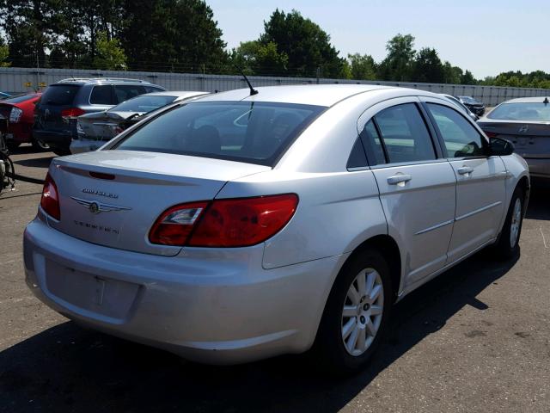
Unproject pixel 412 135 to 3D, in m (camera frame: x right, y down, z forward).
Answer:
(0.90, -0.47, 3.79)

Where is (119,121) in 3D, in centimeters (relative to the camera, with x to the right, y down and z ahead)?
(-246, -134, 909)

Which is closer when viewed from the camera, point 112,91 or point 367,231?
point 367,231

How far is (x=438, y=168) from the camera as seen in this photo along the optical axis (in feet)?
12.5

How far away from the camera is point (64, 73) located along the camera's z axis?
1142 inches

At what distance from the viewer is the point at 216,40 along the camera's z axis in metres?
74.7

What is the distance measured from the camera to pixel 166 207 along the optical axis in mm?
2572

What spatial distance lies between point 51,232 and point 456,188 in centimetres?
262

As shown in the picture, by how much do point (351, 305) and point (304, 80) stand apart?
34.3 metres

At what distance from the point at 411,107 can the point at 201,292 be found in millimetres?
2166

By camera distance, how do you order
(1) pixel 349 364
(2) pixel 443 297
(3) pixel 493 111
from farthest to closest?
1. (3) pixel 493 111
2. (2) pixel 443 297
3. (1) pixel 349 364

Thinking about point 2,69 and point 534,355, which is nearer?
point 534,355

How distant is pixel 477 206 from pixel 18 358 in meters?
3.31

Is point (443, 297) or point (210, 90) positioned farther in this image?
point (210, 90)

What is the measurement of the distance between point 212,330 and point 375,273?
1117mm

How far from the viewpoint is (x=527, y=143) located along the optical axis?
7.78 metres

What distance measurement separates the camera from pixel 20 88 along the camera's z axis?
27.1m

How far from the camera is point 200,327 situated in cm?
248

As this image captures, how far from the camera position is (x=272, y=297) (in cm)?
255

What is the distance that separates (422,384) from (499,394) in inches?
15.6

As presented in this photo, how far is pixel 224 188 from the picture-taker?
8.38 ft

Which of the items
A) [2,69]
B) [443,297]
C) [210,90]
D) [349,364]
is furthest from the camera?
[210,90]

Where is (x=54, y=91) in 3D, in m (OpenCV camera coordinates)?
(-4.50, -2.34, 11.74)
